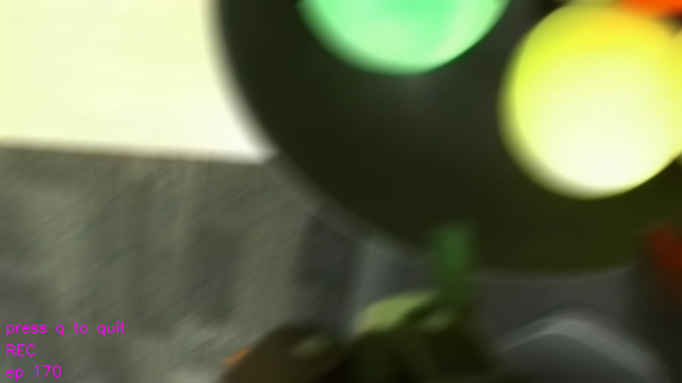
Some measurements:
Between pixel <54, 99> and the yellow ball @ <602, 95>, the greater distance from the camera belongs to pixel <54, 99>.
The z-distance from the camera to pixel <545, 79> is 22.8 centimetres.
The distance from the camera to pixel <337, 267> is 146.3 centimetres.
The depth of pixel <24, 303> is 181.0 centimetres.
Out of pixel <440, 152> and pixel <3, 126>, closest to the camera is pixel <440, 152>.
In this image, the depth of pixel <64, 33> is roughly 32.0 centimetres.
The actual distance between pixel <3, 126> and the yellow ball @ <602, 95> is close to 26.2 centimetres.
